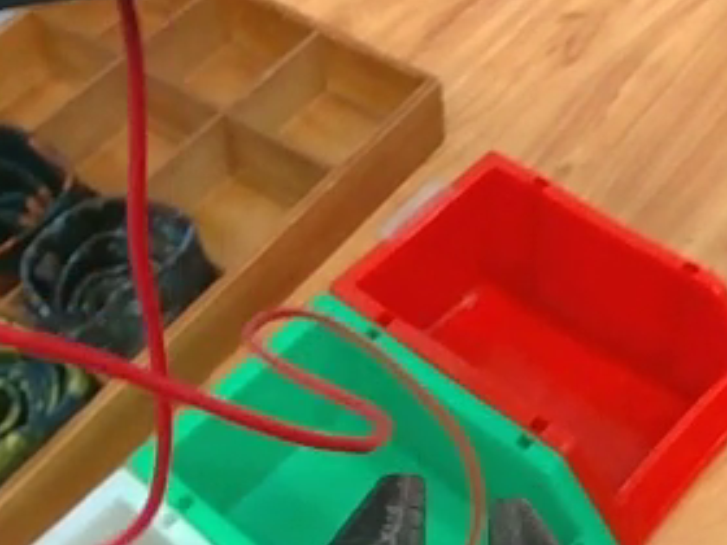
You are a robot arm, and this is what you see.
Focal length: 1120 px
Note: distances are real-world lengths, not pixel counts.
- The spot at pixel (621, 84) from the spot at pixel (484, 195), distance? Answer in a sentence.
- The spot at pixel (484, 195) lies at a distance from the spot at pixel (621, 84) of about 18.9 centimeters.
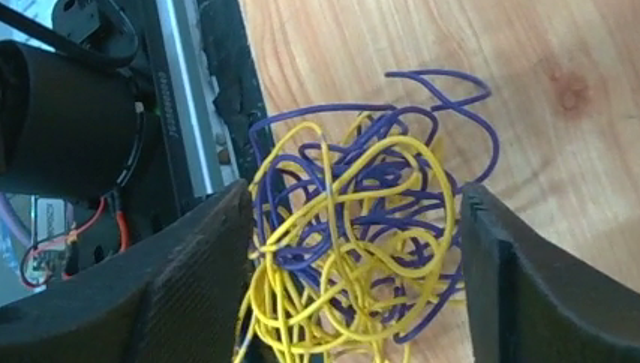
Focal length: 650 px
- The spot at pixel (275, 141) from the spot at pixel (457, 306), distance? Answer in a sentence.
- The spot at pixel (457, 306) lies at a distance from the spot at pixel (275, 141) of about 11.8 centimeters.
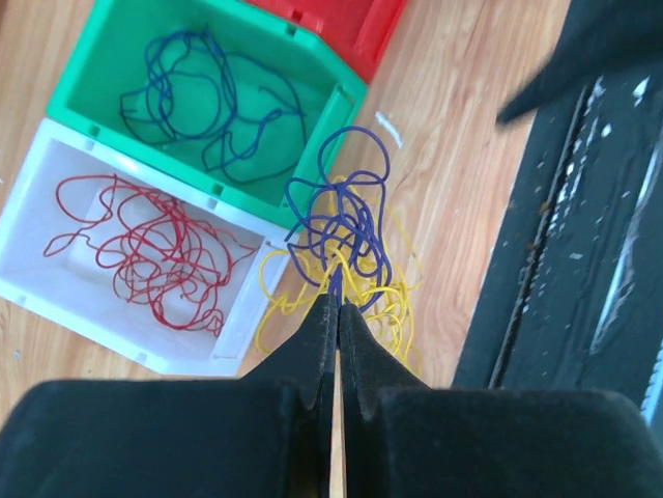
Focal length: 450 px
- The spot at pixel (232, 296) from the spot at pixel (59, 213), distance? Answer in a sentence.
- The spot at pixel (59, 213) lies at a distance from the spot at pixel (232, 296) of about 13.9 centimeters.
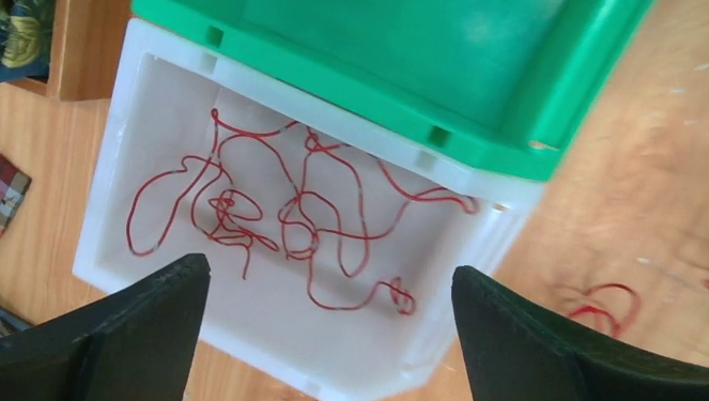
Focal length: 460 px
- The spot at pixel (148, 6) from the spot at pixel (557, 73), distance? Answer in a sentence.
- The spot at pixel (557, 73) lies at a distance from the spot at pixel (148, 6) of about 16.0 centimeters.
